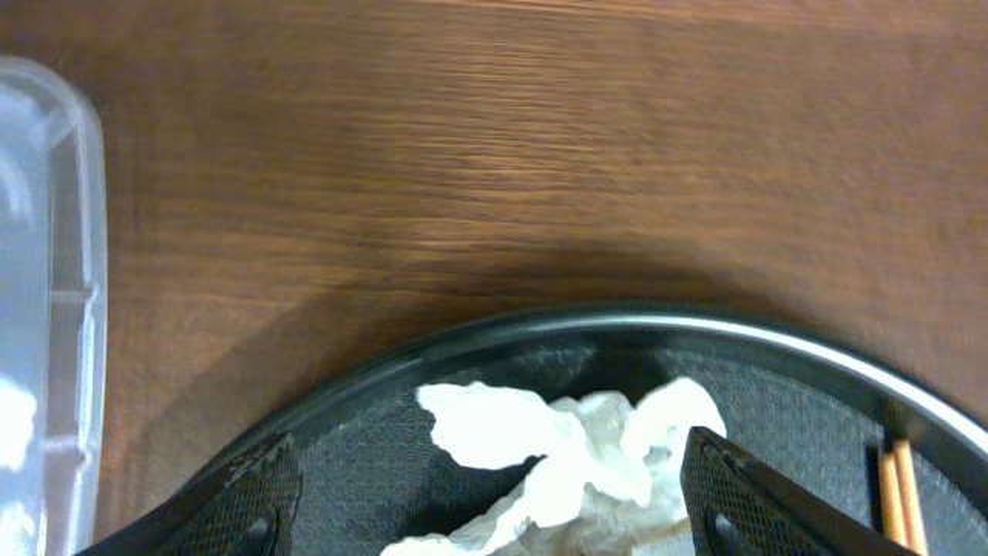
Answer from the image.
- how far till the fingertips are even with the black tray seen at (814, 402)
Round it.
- ~6 cm.
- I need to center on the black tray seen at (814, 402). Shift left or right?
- Right.
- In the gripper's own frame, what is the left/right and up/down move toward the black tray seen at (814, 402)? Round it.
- 11 cm to the right; 4 cm down.
